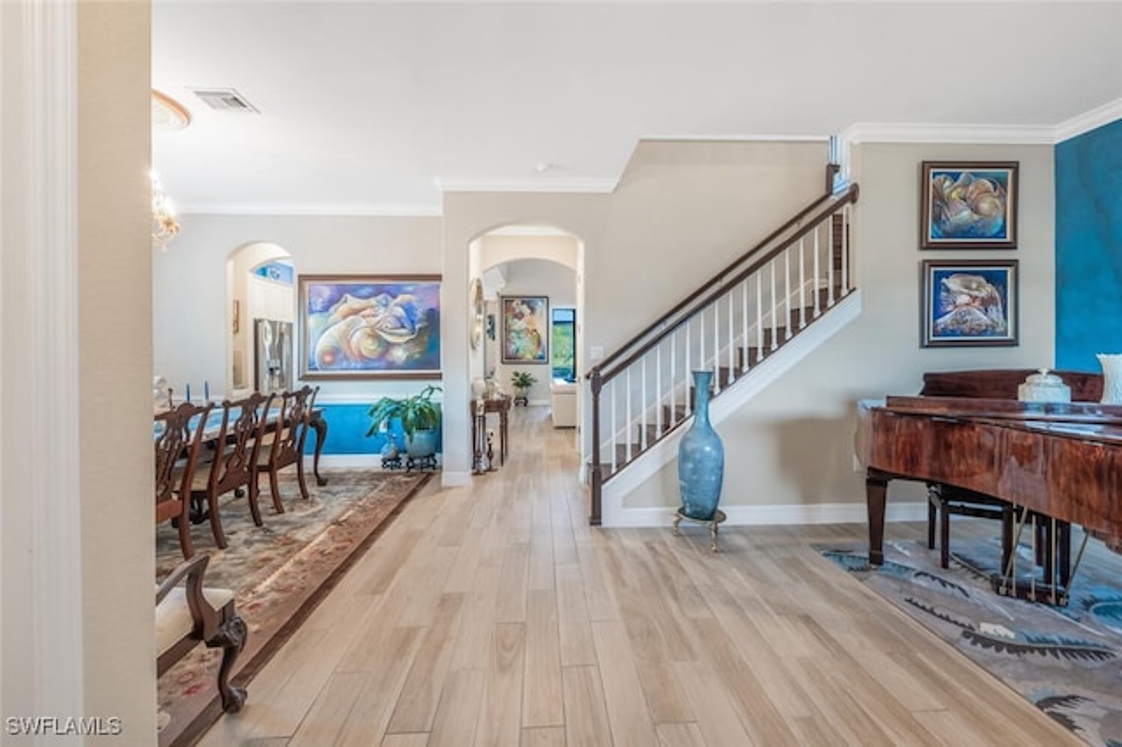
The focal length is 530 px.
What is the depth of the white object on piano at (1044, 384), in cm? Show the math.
Opposite edges: (1017, 390), (1071, 390)
Physical size ≈ 29.0 cm
Size in pixels = 1071 - 1017 = 54 px
Depth = focal length * physical size / size in pixels = 530 * 29.0 / 54 = 284.6 cm
